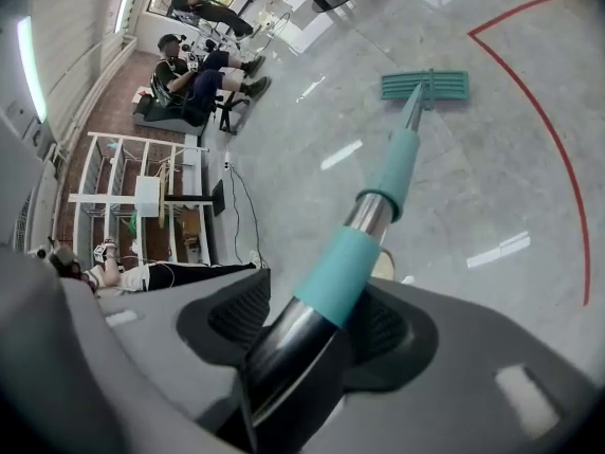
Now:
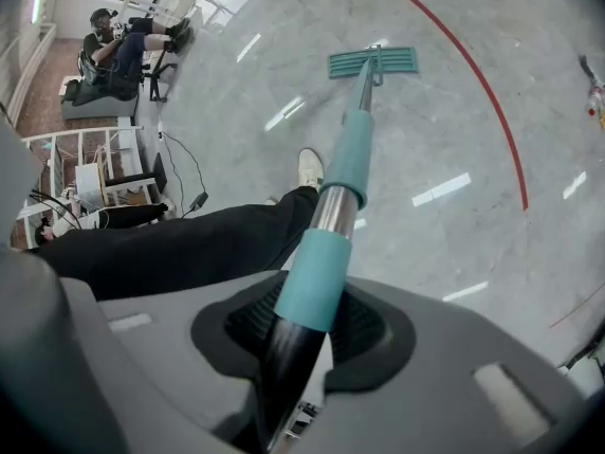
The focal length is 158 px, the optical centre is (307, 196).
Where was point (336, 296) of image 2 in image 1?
on the gripper
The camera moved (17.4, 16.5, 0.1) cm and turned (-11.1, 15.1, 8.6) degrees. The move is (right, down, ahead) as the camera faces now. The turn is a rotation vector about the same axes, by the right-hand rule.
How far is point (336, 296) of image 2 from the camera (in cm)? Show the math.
Same point in image 1: it moves with the camera, so can't triangulate
Depth: about 8.2 cm
